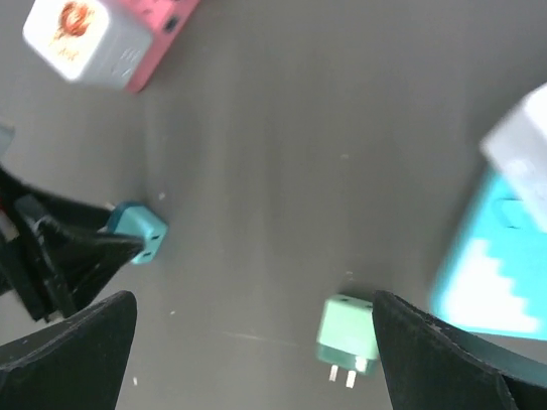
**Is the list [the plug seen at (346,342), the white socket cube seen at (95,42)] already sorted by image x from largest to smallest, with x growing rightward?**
yes

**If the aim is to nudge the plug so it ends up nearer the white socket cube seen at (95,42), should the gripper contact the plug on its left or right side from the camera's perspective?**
right

